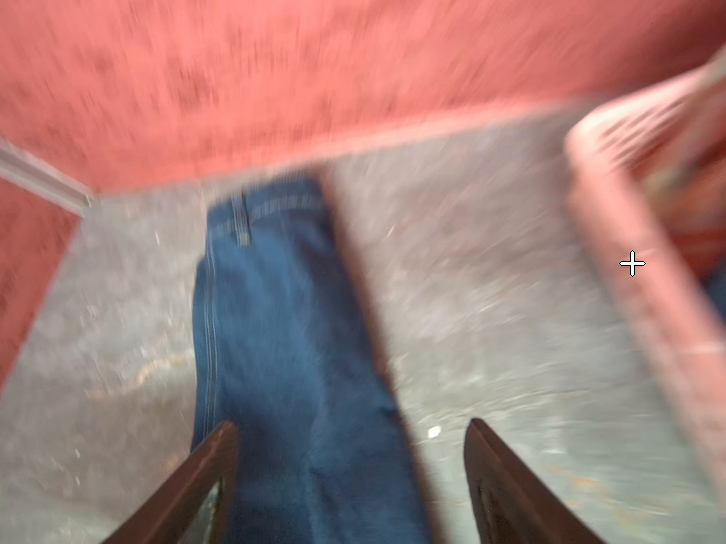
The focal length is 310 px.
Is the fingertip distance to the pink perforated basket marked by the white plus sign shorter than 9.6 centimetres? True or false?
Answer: false
